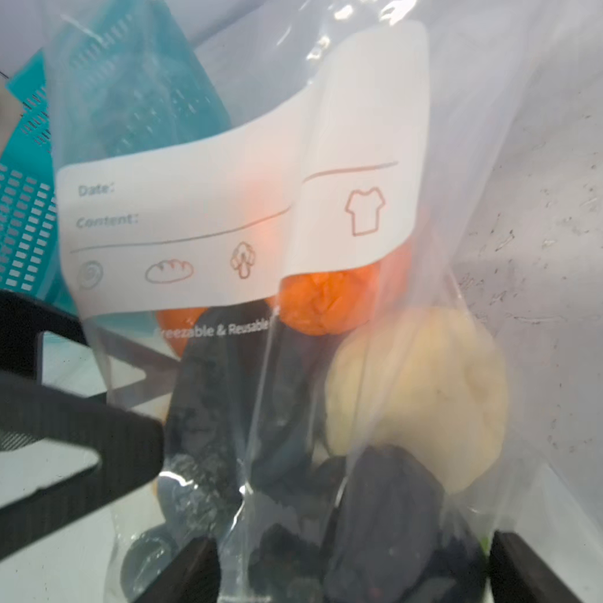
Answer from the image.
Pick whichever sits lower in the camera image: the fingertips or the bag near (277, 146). The fingertips.
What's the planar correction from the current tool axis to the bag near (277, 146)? Left: 2 cm; up: 8 cm.
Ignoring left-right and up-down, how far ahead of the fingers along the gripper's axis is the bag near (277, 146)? Approx. 8 cm.
